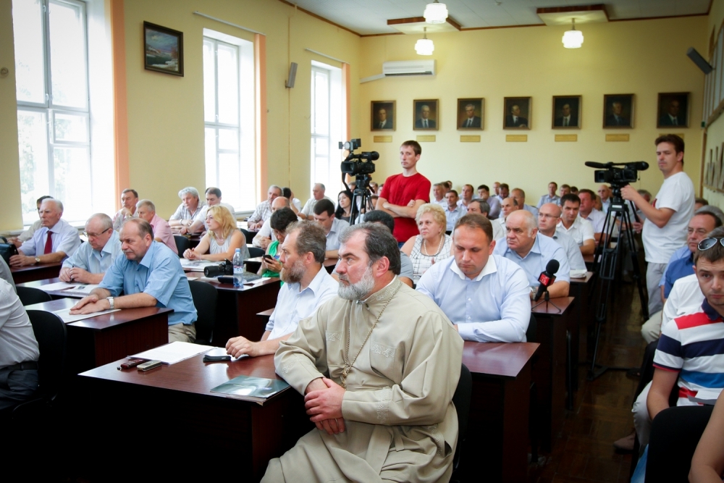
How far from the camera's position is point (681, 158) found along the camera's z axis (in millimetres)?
4715

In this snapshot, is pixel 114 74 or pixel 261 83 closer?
pixel 114 74

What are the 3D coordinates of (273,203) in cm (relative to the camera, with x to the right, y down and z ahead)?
(-119, -51, 830)

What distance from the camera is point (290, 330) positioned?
3.06m

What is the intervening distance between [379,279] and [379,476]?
0.71 m

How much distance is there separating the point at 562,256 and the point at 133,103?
6.54 meters

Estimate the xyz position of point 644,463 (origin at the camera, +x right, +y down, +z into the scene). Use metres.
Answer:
(1.01, 0.80, 2.21)

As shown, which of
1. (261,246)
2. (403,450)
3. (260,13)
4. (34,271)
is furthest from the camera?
(260,13)

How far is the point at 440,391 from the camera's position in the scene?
2.08 m

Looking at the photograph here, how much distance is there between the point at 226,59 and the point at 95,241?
264 inches

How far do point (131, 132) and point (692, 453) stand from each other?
8.06 meters

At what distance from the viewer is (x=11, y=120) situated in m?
6.96

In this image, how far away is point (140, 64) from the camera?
852 cm

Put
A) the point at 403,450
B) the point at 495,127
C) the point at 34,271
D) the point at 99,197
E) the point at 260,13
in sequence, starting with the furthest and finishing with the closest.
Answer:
the point at 495,127 → the point at 260,13 → the point at 99,197 → the point at 34,271 → the point at 403,450

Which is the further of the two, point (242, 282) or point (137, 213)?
point (137, 213)

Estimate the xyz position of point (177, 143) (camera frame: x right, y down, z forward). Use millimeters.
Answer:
(-2772, -1465, 9266)

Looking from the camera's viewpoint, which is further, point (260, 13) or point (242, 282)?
point (260, 13)

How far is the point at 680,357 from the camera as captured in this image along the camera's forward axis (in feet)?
7.38

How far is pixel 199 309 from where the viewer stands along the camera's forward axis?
4207mm

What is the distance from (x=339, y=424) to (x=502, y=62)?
12.3m

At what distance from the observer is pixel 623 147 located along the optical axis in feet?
41.0

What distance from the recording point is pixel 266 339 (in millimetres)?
3168

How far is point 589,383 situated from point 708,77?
8.50 meters
